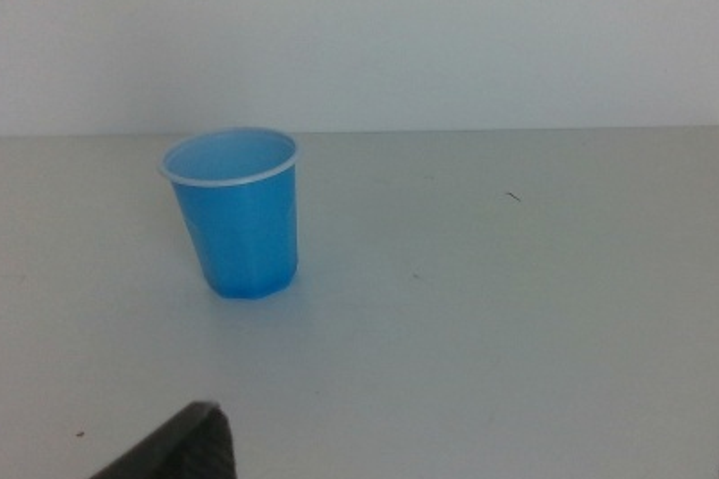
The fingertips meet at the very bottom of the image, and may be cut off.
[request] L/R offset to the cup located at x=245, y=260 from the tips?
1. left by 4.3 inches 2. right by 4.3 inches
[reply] 1
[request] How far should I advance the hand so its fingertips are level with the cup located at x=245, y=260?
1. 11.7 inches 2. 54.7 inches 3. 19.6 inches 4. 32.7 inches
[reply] 1
